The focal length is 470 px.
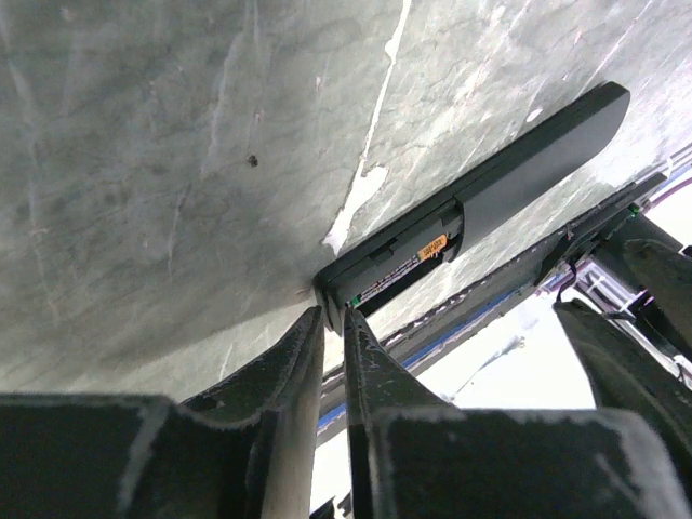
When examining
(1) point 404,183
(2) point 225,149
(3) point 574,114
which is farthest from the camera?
(3) point 574,114

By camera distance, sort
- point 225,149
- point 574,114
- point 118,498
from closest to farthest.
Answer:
point 118,498 → point 225,149 → point 574,114

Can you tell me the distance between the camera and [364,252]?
15.0cm

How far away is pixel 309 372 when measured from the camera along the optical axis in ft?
0.370

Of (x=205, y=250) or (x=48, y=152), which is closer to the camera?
(x=48, y=152)

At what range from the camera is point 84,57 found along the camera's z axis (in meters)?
0.061

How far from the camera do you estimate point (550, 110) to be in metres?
0.175

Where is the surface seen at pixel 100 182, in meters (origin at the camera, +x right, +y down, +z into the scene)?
(-0.040, -0.013, 0.076)

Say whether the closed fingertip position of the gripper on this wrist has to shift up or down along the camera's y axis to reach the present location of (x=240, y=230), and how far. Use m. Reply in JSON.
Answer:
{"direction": "up", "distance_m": 0.025}

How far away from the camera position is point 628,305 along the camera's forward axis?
428mm

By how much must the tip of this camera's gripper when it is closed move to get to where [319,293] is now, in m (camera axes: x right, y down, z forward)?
(-0.005, -0.007, 0.003)

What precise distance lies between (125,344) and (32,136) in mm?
60

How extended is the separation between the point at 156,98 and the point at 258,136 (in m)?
0.023

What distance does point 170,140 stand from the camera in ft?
0.258

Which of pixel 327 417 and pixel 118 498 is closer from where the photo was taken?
pixel 118 498

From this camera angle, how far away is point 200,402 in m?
0.077

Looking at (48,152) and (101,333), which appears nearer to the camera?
(48,152)

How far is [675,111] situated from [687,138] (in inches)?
6.55

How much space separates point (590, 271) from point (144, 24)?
0.475 m

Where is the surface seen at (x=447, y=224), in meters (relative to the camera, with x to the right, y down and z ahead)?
(0.035, -0.012, 0.162)

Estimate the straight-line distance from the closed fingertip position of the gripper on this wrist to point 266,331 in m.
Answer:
0.024

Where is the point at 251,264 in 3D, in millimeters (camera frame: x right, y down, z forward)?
(-24, 1, 121)

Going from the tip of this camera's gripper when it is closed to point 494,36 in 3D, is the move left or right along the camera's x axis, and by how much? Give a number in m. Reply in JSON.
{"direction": "right", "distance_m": 0.042}

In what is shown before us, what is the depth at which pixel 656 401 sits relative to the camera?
121mm

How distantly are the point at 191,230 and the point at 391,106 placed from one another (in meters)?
0.054

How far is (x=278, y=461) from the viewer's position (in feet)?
0.238

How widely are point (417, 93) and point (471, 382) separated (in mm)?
771
